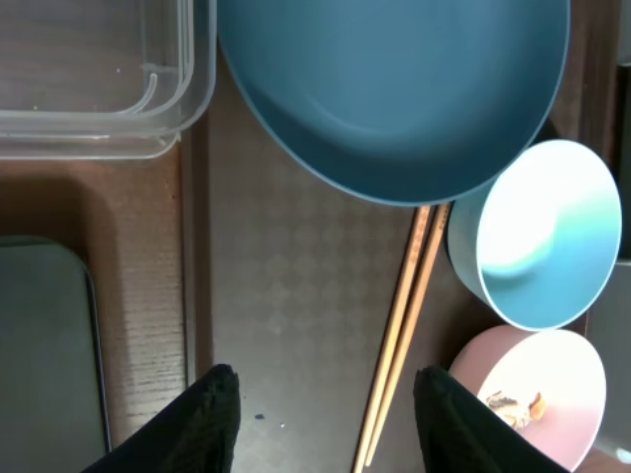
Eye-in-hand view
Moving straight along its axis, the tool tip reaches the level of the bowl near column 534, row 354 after 16.9 cm.
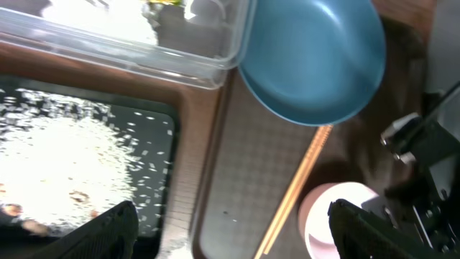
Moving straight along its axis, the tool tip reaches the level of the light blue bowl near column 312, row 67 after 27.2 cm.
